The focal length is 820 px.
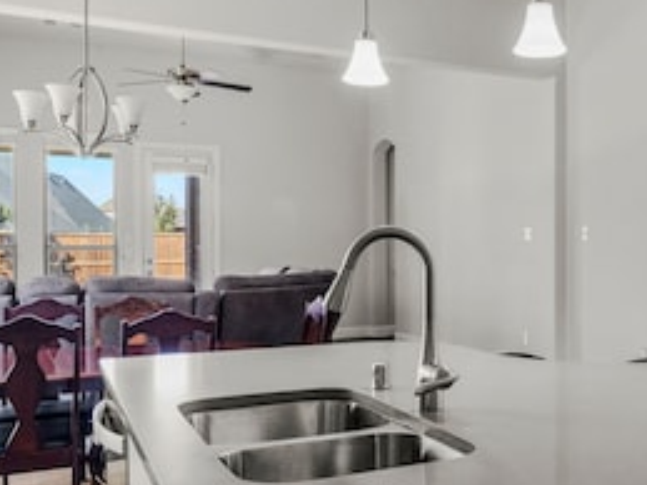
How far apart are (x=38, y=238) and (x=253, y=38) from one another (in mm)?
4852

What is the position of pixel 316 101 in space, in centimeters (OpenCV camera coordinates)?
(-3, -169, 1013)

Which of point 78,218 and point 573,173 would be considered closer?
point 573,173

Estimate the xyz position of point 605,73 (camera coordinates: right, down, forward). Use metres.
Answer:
(1.97, -1.18, 5.52)

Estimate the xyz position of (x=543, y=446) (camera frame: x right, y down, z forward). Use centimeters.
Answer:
(35, 33, 128)

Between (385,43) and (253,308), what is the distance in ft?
6.38

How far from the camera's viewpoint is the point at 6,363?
3.77 m

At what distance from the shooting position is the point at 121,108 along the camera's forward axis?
19.7 feet

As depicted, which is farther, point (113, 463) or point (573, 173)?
point (573, 173)

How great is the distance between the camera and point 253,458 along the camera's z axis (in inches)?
59.8

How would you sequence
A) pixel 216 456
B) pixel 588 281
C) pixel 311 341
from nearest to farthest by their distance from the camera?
pixel 216 456 → pixel 311 341 → pixel 588 281

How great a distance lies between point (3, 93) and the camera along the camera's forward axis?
9.21 m

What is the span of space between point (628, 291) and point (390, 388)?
12.8ft

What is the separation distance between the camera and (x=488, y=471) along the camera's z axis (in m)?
1.16

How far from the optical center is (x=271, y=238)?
999 cm

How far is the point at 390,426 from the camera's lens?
161 cm

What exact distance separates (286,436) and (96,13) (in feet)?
12.3

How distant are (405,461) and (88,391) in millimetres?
2614

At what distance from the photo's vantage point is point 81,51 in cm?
942

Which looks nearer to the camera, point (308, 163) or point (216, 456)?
point (216, 456)

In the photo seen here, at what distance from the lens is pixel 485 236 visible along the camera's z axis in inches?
298

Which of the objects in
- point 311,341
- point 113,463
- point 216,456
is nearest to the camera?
point 216,456

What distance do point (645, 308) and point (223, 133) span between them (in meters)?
5.92
